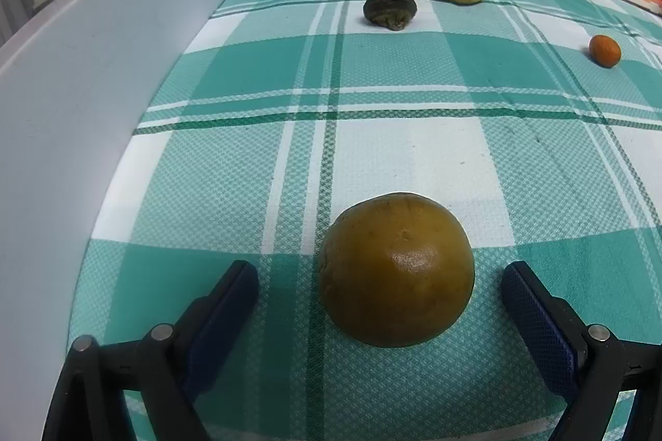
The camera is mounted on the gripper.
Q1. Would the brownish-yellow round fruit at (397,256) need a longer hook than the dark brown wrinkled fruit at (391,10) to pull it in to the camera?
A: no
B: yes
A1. A

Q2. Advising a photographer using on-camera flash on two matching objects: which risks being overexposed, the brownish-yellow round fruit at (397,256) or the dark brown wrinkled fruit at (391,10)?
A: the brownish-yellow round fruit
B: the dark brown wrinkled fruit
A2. A

